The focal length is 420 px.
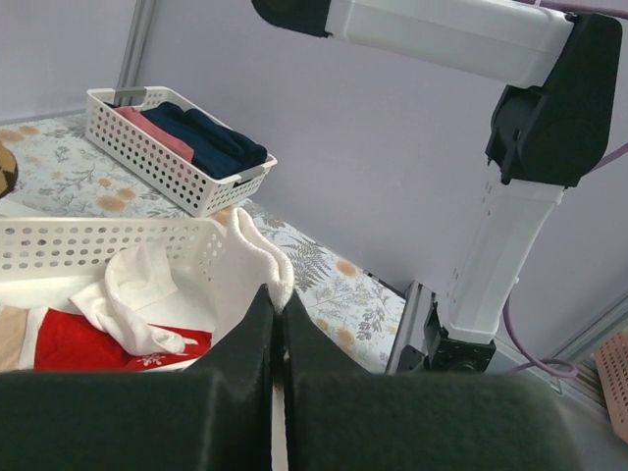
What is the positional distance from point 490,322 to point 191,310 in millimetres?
347

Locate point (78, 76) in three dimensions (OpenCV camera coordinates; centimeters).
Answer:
(-44.5, -30.2, 76.7)

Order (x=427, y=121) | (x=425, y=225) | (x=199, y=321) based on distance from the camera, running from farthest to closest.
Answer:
(x=425, y=225), (x=427, y=121), (x=199, y=321)

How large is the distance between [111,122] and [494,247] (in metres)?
0.606

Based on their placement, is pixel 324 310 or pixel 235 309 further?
pixel 324 310

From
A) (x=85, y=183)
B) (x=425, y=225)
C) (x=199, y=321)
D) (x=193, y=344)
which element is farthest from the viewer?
(x=425, y=225)

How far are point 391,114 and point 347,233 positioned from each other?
247mm

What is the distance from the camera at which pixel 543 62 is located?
0.337m

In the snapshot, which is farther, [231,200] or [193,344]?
[231,200]

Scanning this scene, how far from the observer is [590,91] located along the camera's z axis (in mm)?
332

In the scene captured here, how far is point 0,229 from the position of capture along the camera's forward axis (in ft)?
1.277

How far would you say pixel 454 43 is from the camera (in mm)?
336

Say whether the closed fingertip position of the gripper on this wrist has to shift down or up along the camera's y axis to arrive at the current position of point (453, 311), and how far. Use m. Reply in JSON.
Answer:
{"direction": "down", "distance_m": 0.062}

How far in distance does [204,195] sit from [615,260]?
686 millimetres

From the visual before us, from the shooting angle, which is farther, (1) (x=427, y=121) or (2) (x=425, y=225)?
(2) (x=425, y=225)

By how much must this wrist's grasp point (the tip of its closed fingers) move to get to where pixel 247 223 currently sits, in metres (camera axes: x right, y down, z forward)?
(-0.015, -0.025, 0.019)

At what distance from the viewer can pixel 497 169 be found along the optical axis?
0.403m

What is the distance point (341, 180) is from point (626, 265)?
0.502 m

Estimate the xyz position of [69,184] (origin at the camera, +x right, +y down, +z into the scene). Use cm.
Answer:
(-36.4, -7.5, 60.2)

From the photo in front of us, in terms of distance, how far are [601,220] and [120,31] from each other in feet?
3.063

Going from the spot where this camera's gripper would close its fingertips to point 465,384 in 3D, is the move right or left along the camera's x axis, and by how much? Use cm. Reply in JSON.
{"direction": "right", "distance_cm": 2.4}

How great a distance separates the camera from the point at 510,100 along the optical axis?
399mm

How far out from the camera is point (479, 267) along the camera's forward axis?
1.422 feet

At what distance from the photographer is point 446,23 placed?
329 millimetres

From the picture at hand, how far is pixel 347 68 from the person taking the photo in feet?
2.490

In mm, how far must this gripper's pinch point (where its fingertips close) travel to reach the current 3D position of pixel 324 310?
512

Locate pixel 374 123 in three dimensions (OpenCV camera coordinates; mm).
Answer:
(109, -205, 779)
